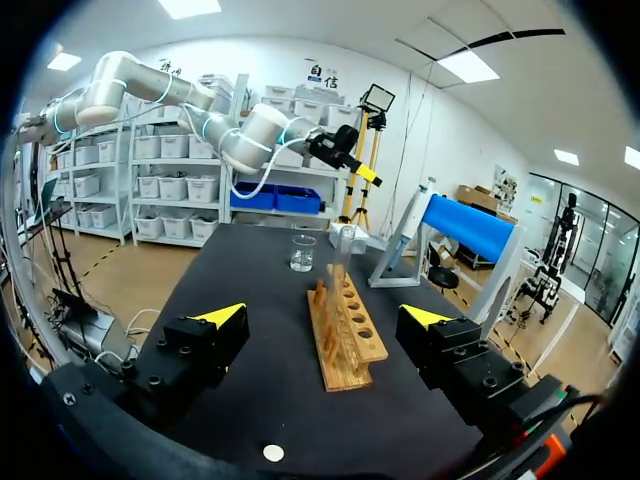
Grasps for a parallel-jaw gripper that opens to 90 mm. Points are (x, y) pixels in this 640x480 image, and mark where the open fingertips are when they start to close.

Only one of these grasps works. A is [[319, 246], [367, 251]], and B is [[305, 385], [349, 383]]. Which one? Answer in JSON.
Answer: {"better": "A", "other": "finger_hits_object"}

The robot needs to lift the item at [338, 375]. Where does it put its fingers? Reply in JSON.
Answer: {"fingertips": [[324, 241], [367, 252]]}

